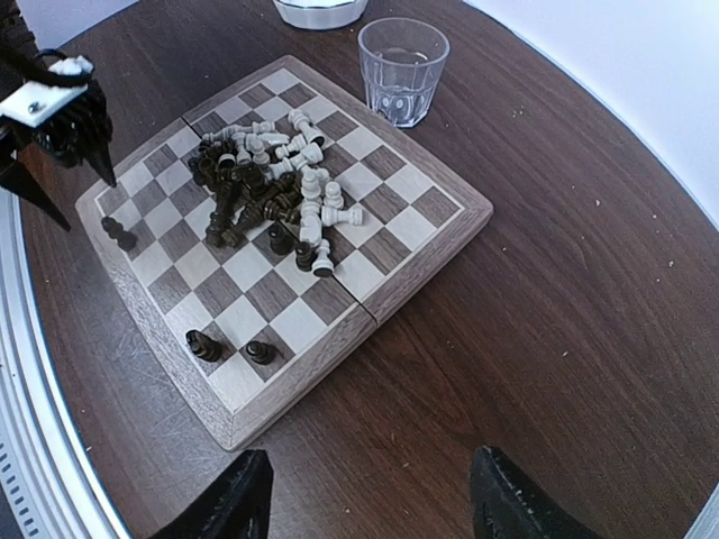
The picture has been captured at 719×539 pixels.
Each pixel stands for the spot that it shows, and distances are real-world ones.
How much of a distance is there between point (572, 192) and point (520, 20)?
1.058 ft

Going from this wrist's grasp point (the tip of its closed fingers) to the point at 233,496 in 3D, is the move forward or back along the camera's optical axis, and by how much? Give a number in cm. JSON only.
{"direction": "back", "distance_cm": 2.2}

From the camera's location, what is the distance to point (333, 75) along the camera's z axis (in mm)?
405

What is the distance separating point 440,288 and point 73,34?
77.2cm

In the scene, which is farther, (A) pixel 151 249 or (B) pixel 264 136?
(B) pixel 264 136

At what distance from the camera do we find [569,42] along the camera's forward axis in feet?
1.406

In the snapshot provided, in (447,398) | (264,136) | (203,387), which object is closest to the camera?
(203,387)

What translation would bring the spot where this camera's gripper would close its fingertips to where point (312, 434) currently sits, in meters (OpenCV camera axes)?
(-0.040, 0.068, 0.168)

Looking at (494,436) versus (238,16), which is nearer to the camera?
(494,436)

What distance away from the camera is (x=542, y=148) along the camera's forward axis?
37.4 cm

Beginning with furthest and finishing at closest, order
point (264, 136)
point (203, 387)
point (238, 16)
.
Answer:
point (238, 16), point (264, 136), point (203, 387)

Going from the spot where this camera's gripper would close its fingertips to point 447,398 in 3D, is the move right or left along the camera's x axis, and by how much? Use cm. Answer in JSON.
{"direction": "right", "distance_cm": 6.1}

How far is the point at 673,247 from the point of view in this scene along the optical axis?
1.099 feet

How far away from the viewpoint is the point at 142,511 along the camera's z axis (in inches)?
8.82

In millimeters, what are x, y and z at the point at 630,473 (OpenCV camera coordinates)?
(234, 182, 245)

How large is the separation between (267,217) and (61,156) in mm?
166

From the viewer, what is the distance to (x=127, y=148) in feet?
1.176

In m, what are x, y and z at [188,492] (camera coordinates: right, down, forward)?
(-0.135, 0.173, 0.235)

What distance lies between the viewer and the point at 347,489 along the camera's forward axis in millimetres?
244

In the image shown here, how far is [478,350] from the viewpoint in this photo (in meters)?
0.288

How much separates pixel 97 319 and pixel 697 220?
0.674 meters

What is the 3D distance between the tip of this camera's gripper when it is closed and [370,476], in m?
0.185

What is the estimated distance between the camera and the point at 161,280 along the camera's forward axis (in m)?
0.275

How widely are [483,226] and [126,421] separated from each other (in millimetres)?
343

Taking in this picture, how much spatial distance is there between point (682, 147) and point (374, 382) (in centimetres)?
49.3

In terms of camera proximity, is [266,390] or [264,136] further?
[264,136]

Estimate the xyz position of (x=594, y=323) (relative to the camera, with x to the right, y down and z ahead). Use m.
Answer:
(0.207, 0.052, 0.299)
